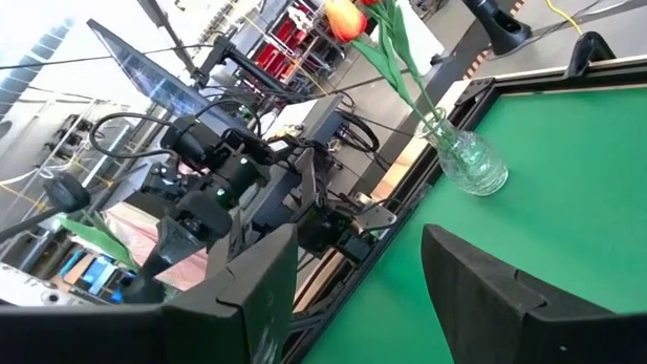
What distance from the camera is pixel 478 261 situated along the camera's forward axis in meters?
0.077

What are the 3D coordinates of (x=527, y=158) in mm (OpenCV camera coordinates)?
(272, -31, 444)

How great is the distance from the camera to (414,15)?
3.104 meters

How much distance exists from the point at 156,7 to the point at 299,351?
3611 millimetres

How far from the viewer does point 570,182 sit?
1.227ft

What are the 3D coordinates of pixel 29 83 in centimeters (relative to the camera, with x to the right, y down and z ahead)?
(-243.9, -82.0, 282.7)

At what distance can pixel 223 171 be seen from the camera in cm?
46.7

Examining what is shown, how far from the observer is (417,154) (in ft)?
2.245

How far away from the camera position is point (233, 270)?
0.073 m

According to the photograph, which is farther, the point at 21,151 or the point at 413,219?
the point at 21,151

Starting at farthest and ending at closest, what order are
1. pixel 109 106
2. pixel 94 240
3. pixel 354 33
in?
1. pixel 109 106
2. pixel 94 240
3. pixel 354 33

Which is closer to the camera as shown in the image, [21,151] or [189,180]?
[189,180]

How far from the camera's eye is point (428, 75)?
3.193 metres

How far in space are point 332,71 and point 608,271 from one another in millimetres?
4843

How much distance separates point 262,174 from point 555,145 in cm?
39.6

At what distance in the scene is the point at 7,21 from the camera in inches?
104.73

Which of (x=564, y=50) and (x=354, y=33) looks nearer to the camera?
(x=354, y=33)

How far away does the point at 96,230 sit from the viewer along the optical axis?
37.5 centimetres

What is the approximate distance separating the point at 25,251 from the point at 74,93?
192.6 cm

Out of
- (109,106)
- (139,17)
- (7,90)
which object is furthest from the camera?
(109,106)

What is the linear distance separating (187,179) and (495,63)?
248.0cm

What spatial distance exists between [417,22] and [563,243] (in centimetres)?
324.9

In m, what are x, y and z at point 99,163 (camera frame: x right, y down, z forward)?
(-2.847, -0.241, 4.310)
